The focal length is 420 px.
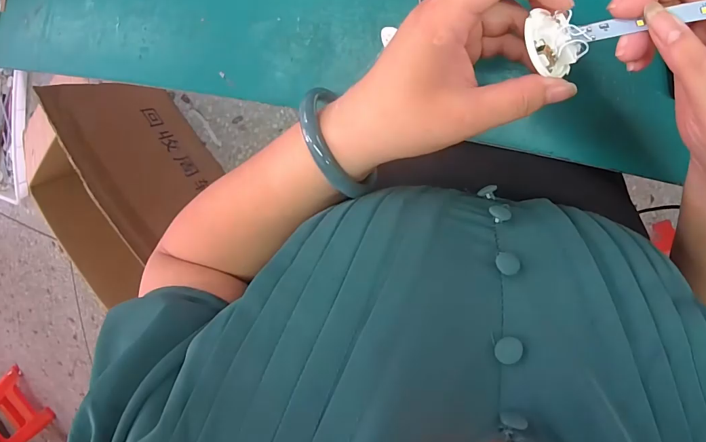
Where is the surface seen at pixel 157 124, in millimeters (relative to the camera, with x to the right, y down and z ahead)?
(-499, -222, 947)

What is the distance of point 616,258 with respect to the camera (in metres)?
0.181

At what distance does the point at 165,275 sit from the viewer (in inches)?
11.09

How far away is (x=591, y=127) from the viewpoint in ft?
0.931

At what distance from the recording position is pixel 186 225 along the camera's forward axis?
29.1 cm

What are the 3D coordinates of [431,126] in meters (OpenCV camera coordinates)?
(0.037, -0.044, 0.189)

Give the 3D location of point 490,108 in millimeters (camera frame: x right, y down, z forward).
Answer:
(65, -53, 185)

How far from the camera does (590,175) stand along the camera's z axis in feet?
1.016

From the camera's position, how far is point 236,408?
0.162m

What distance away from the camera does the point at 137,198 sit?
2.400 feet

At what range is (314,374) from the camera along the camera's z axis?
16.8cm

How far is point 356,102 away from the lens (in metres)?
0.206

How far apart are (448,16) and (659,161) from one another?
0.242 metres
